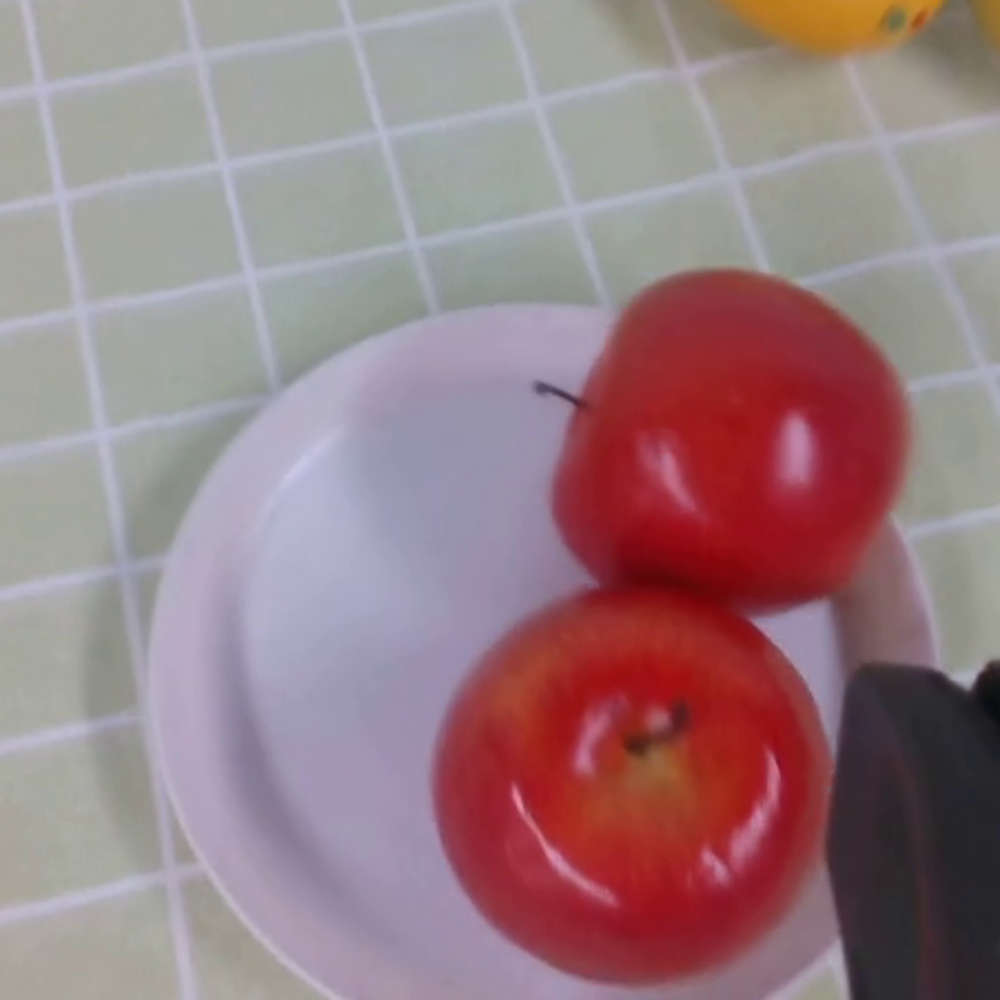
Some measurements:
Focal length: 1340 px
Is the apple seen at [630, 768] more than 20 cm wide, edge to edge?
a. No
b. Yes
a. No
